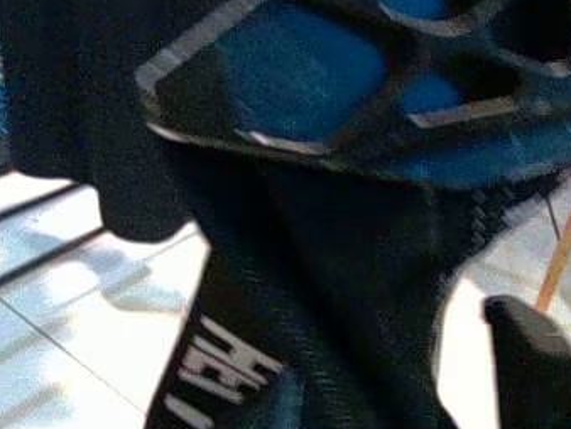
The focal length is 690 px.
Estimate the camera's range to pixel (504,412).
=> 97 millimetres
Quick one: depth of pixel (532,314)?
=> 95 millimetres
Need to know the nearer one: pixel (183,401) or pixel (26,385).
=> pixel (183,401)
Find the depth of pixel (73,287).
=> 1118 millimetres
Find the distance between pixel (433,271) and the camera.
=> 95 millimetres
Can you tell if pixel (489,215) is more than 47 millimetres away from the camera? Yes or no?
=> yes
